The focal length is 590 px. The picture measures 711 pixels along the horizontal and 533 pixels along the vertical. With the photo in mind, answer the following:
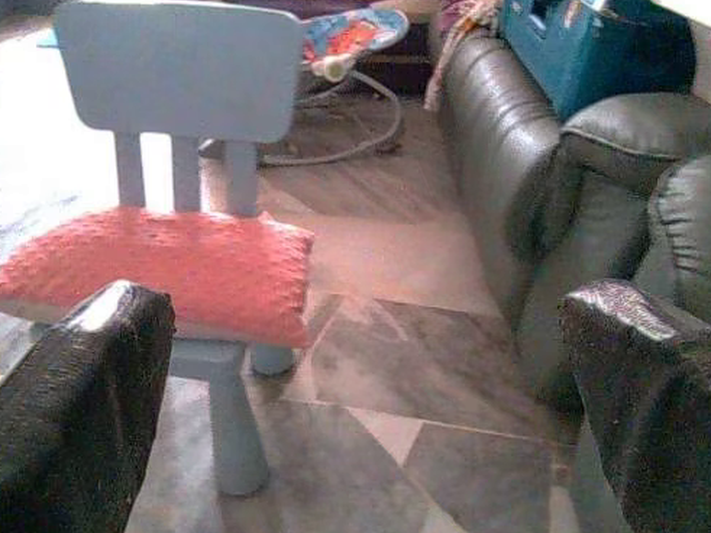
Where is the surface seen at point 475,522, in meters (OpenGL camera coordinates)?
(0.181, -0.385, -0.899)

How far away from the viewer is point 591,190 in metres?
0.828

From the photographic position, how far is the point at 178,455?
3.117 ft

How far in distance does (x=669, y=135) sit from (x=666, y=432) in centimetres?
72.4

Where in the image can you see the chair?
[175, 70]

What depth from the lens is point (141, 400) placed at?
8.5 cm

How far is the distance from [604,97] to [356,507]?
721 millimetres

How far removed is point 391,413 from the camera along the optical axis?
1.049 m

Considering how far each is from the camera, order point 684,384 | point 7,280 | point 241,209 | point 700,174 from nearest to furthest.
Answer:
point 684,384, point 700,174, point 7,280, point 241,209

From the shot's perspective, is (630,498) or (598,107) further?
(598,107)

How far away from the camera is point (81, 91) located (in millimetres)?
852

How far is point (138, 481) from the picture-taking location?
0.283 ft

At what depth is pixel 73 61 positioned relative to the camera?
0.831m

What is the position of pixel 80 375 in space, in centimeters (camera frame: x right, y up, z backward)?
(-3.2, -1.3, -6.7)

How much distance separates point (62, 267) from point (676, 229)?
71.6 centimetres

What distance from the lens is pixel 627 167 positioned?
736 mm

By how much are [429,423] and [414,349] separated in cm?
17.9

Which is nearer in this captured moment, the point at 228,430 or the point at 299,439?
the point at 228,430
